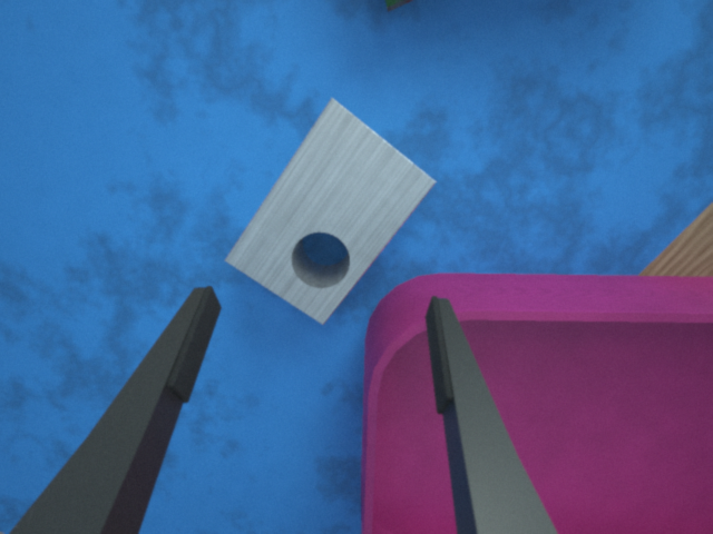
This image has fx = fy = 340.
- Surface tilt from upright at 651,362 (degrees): 90 deg
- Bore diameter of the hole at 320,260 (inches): 1.0 inches
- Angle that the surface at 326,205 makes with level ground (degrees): 0 deg
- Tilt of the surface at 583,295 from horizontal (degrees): 90 deg
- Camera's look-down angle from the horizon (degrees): 72 deg
